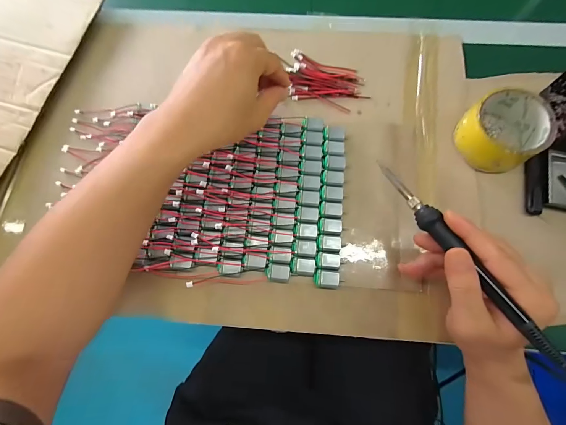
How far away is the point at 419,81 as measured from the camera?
388 mm

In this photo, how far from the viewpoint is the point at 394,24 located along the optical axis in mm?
415

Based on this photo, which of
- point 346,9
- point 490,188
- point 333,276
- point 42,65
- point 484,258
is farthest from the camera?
point 346,9

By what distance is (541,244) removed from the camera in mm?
334

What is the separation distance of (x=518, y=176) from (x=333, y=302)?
10.77 inches

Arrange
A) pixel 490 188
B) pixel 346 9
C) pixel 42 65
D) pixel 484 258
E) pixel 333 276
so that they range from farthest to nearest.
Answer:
pixel 346 9
pixel 42 65
pixel 490 188
pixel 333 276
pixel 484 258

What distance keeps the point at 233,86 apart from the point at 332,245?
0.191 m

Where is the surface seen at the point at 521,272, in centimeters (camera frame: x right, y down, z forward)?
(19.2, 4.8, 23.1)

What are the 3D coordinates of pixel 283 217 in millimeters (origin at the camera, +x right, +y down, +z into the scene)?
(0, 6, 332)

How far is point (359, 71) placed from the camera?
402 millimetres

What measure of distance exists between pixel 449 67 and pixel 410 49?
0.189ft

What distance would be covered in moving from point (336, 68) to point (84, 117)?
350 mm

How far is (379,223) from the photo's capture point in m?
0.342

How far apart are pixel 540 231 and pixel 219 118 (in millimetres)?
379

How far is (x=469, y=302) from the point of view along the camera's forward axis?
9.11 inches

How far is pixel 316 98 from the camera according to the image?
38.6 cm

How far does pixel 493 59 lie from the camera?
519mm

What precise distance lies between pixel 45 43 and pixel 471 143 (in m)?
0.579

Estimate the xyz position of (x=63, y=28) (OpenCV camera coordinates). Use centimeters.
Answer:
(-30.6, -25.6, 40.0)

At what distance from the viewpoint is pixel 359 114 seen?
0.378 meters

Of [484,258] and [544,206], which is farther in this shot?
[544,206]

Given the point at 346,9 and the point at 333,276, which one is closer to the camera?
the point at 333,276
